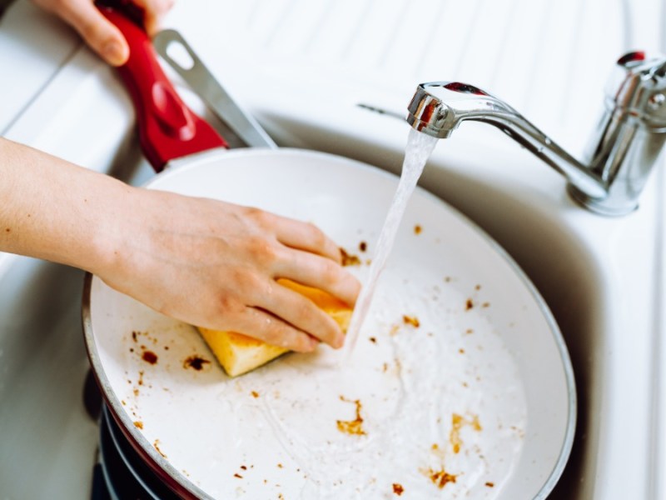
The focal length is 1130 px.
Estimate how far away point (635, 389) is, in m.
0.672
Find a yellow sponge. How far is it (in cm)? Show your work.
Position in the image: (260, 351)
Opposite edges: (216, 357), (341, 301)
Apparent span = √((341 - 216)² + (357 - 301)²) = 137 px
Actual span ≈ 8.3 cm
Distance = focal length × actual span / apparent span = 1130 × 8.3 / 137 = 68.5 cm
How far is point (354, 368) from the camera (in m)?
0.717
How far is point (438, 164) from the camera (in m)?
0.808
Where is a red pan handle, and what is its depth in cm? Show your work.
Position in the image: (158, 102)
Opposite edges: (108, 7), (185, 154)
Apparent span = √((185 - 108)² + (154 - 7)²) = 166 px
Actual span ≈ 11.4 cm
Distance = focal length × actual span / apparent span = 1130 × 11.4 / 166 = 77.6 cm
